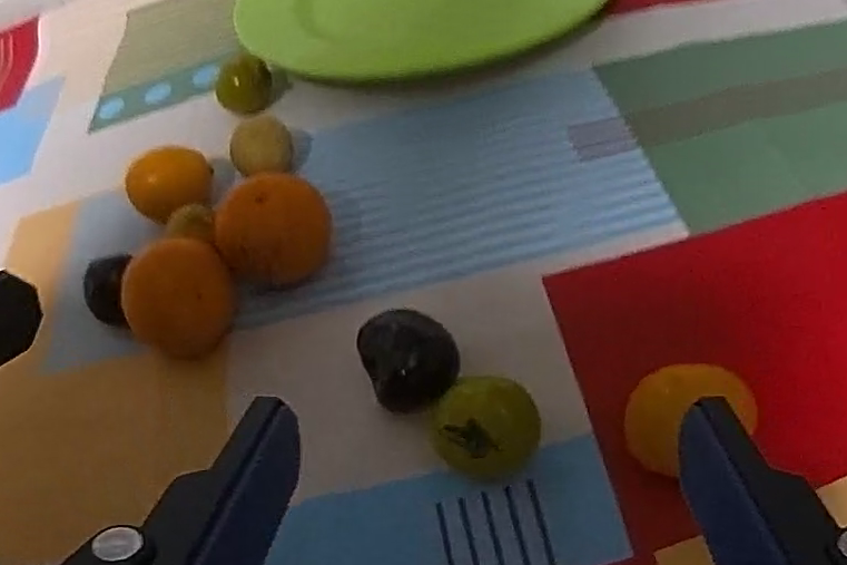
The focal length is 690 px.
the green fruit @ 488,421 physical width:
1.1in
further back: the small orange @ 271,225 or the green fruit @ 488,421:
The small orange
